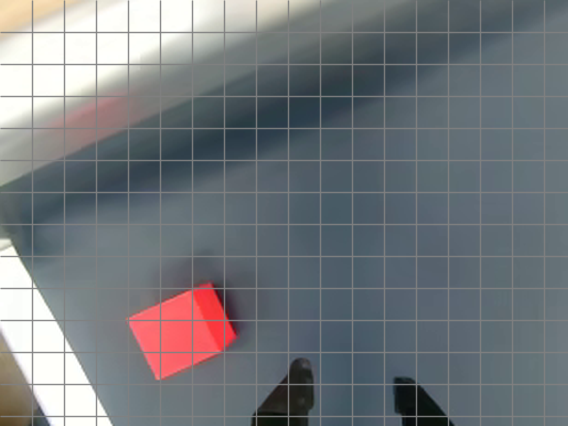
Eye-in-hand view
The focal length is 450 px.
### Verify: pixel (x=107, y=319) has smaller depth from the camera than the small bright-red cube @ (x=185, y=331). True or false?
False

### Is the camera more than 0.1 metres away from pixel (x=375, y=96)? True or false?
True

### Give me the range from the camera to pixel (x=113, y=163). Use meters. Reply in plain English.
0.24 metres.

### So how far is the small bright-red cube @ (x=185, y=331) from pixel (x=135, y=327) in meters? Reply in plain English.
Just about 0.02 metres.

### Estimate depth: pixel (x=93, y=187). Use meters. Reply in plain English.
0.24 metres from the camera.

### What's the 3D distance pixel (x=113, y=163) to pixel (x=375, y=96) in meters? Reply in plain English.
It comes to 0.13 metres.

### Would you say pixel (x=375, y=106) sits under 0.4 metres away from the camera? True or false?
True

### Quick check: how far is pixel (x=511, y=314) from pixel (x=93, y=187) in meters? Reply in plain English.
approx 0.22 metres

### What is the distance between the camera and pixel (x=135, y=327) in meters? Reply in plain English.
About 0.20 metres from the camera.

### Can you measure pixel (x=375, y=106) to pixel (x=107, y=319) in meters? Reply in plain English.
approx 0.17 metres

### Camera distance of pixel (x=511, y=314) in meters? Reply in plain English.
Roughly 0.21 metres.

